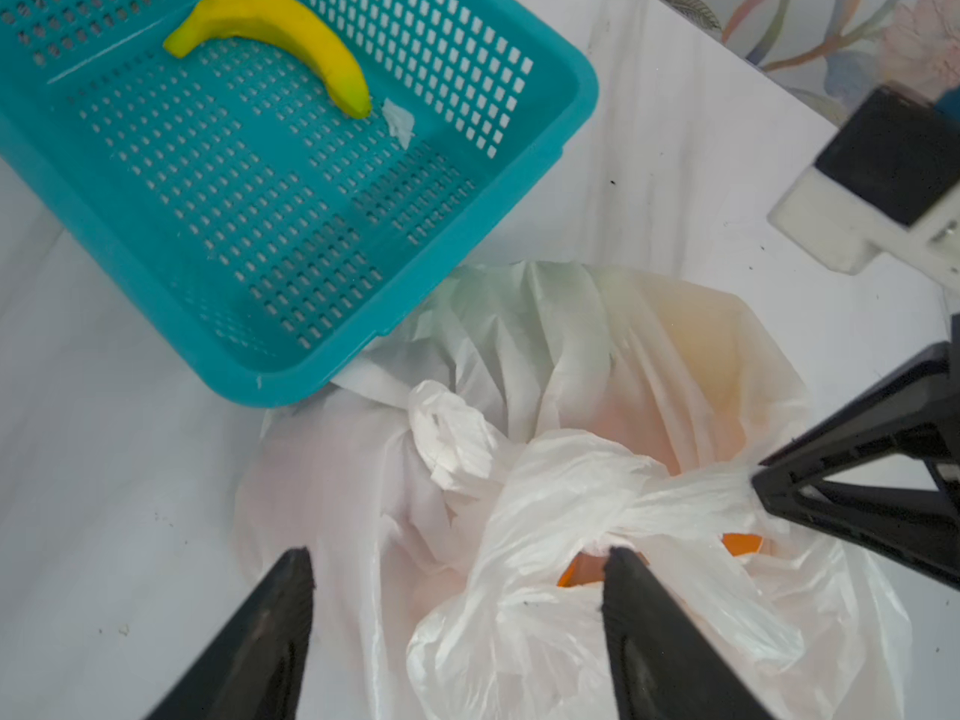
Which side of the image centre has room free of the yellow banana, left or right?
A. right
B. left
A
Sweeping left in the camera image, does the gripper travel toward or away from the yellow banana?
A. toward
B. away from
A
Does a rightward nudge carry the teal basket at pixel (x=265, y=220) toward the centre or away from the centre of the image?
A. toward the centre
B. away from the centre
A
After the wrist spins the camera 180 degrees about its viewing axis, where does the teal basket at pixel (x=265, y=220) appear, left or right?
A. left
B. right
B
